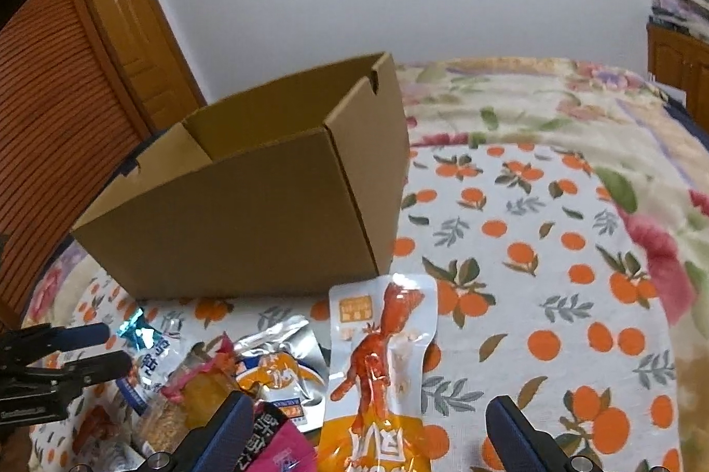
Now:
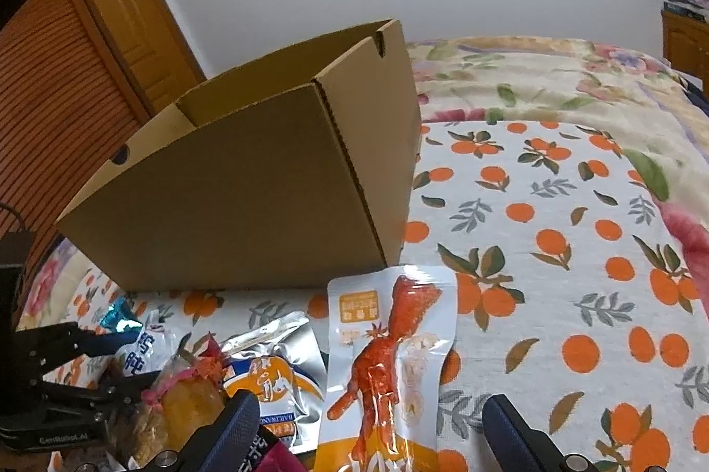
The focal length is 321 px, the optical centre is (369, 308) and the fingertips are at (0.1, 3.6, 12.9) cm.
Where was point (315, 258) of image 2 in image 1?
[317, 269]
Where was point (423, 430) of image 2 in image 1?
[411, 407]
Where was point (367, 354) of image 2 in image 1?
[363, 346]
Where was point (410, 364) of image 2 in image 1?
[399, 353]
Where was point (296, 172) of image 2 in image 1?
[307, 199]
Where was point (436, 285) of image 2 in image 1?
[420, 290]
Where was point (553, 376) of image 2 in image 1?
[520, 364]
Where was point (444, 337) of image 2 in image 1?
[426, 331]
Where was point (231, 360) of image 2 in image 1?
[242, 357]
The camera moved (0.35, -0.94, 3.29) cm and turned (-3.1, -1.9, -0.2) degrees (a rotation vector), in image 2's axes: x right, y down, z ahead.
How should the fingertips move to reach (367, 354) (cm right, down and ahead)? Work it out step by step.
In image 1: (363, 346)
Lens distortion: small
With the camera's turn undone = (363, 346) rotated by (3.1, 1.9, 0.2) degrees = (374, 328)
Disparity in y = 328 - 354 = -26 px
Pixels from centre = 328 - 308 = 20 px
Depth = (focal length · move down - pixels from centre · move ahead) / disparity = (321 · (-0.94) - 20 · 3.29) / (-26) = (-301.74 - 65.8) / (-26) = -367.54 / (-26) = 14.1 cm
Right of the camera = (x - centre x) · depth / focal length = (367 - 369) · 14.1 / 321 = -0.1 cm
Down from the camera = (y - centre y) · depth / focal length = (354 - 308) · 14.1 / 321 = 2.0 cm
From the fingertips = (right, down, depth) - fingertips = (-0.1, 2.0, 14.1) - (0.1, 3.6, 12.9) = (-0.2, -1.6, 1.2) cm
Between the fingers? no
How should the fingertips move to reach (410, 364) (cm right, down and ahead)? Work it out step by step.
In image 1: (399, 353)
Lens distortion: small
With the camera's turn undone = (399, 353) rotated by (3.1, 1.9, 0.2) degrees = (409, 336)
Disparity in y = 336 - 364 = -28 px
Pixels from centre = 336 - 308 = 28 px
Depth = (focal length · move down - pixels from centre · move ahead) / disparity = (321 · (-0.94) - 28 · 3.29) / (-28) = (-301.74 - 92.12) / (-28) = -393.86 / (-28) = 14.1 cm
Right of the camera = (x - centre x) · depth / focal length = (410 - 369) · 14.1 / 321 = 1.8 cm
Down from the camera = (y - centre y) · depth / focal length = (364 - 308) · 14.1 / 321 = 2.5 cm
From the fingertips = (right, down, depth) - fingertips = (1.8, 2.5, 14.1) - (0.1, 3.6, 12.9) = (1.7, -1.1, 1.2) cm
Between the fingers? maybe
